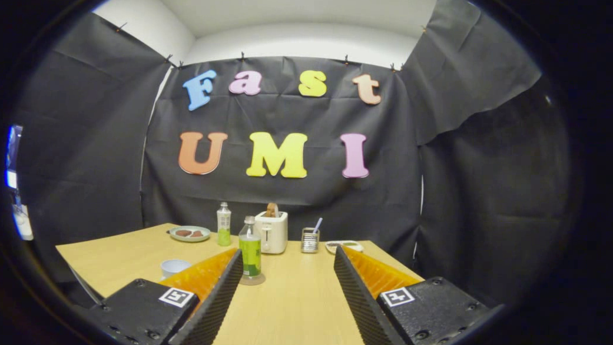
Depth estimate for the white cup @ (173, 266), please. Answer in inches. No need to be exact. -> approximately 12 in
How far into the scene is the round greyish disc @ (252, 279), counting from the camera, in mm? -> approximately 434 mm
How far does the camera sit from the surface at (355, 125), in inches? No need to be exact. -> approximately 43 in
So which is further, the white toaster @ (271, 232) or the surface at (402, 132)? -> the surface at (402, 132)
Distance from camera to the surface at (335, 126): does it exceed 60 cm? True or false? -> true
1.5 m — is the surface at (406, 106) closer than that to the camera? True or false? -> true
